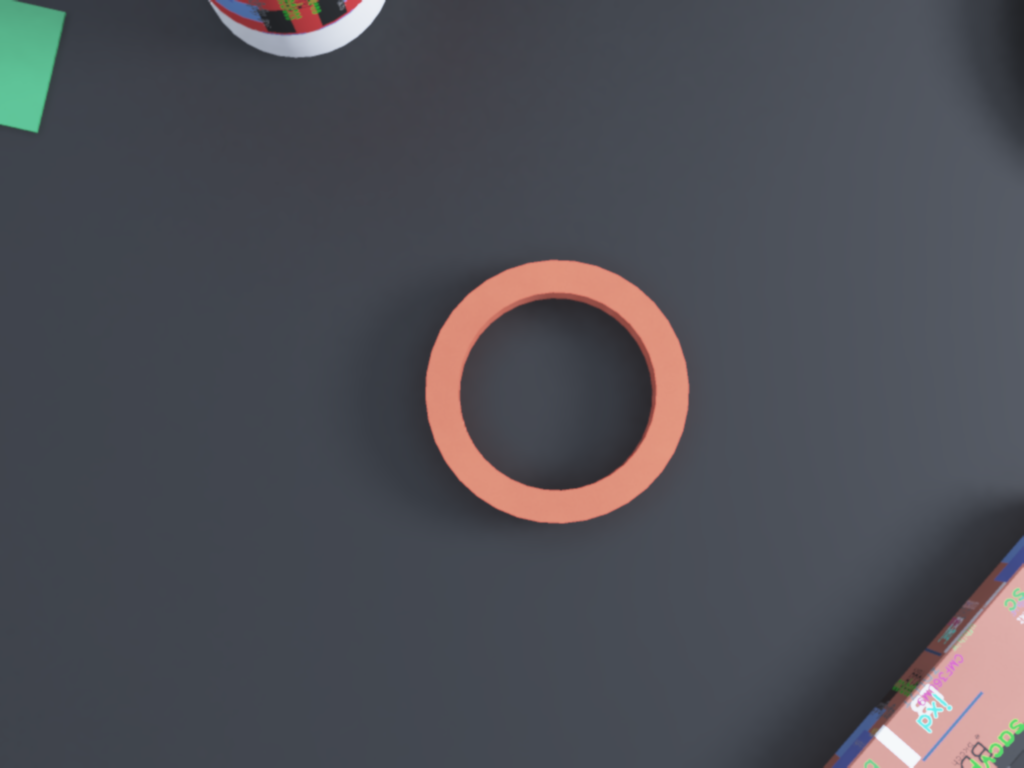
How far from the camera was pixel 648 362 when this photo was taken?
0.826 metres

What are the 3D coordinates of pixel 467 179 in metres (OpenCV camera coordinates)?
(-0.018, -0.081, 0.838)

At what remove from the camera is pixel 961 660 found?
2.598 ft

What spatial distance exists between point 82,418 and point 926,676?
340mm

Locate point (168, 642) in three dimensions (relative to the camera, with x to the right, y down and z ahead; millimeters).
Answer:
(-134, 101, 828)

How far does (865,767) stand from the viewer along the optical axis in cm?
79.0

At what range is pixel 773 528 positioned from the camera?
831 mm

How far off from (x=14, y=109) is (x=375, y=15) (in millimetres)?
147

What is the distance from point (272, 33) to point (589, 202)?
141 millimetres

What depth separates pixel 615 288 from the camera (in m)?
0.811

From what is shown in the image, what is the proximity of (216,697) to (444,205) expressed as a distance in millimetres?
212

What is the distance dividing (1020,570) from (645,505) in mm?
145

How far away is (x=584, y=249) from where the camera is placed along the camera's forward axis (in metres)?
0.836

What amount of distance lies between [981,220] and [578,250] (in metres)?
0.160

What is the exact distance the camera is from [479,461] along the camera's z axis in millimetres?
808

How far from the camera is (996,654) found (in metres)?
0.792

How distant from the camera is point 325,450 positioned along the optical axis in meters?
0.832

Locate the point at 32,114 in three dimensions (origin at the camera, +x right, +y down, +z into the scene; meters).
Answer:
(-0.189, -0.106, 0.837)
